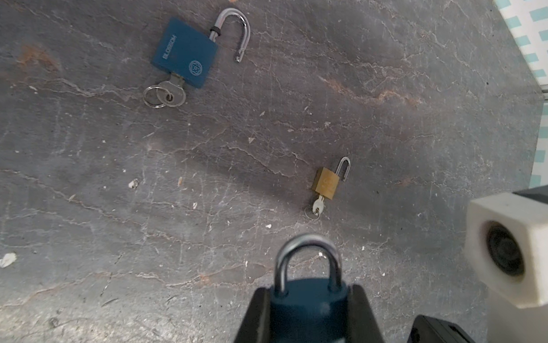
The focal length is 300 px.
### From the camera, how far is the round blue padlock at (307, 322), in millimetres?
87 millimetres

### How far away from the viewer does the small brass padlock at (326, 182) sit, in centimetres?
30 centimetres

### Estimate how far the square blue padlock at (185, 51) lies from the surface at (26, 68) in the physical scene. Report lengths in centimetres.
9 centimetres

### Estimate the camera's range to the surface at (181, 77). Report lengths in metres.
0.22 metres

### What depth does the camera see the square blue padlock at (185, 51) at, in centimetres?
22 centimetres

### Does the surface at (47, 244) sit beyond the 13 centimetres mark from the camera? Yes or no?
Yes

